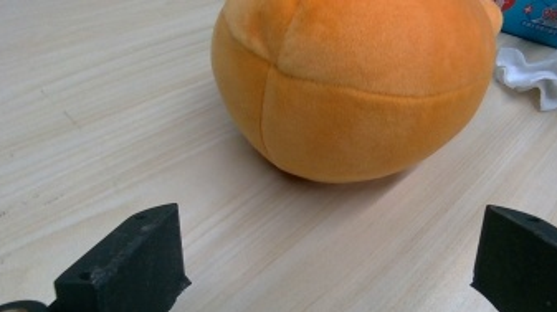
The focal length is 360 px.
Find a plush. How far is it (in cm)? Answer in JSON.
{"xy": [352, 81], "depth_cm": 11.6}
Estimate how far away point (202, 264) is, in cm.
15.3
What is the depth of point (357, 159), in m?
0.138
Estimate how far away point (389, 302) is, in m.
0.153
